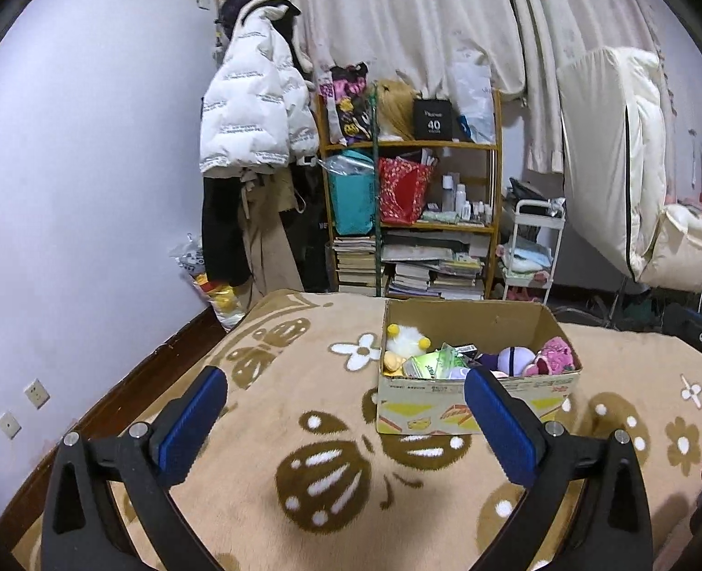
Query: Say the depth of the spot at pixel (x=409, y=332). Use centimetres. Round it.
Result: Roughly 38 centimetres.
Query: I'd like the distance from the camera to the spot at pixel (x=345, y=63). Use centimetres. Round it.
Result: Close to 96 centimetres.
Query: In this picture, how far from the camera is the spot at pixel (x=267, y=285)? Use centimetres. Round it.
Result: 121 centimetres or so.
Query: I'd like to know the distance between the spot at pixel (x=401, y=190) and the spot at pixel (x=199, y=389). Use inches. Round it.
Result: Approximately 41 inches.
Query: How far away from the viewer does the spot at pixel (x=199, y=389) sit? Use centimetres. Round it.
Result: 8 centimetres or so.
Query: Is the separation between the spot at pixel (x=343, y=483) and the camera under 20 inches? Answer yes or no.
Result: yes
